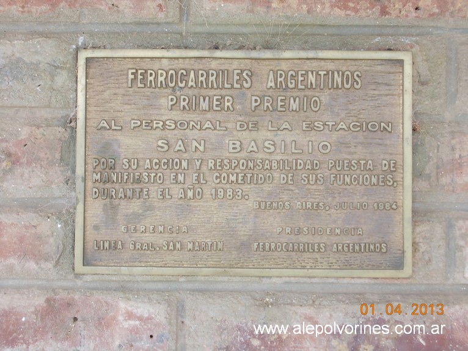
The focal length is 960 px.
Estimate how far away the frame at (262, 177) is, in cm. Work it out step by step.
Edge pixels: (76, 163), (411, 163)
True size ≈ 30.2 cm
Size in the image = 411 − 76 = 335 px
Distance from the camera = focal length × true size / size in the image = 960 × 30.2 / 335 = 86.5 cm
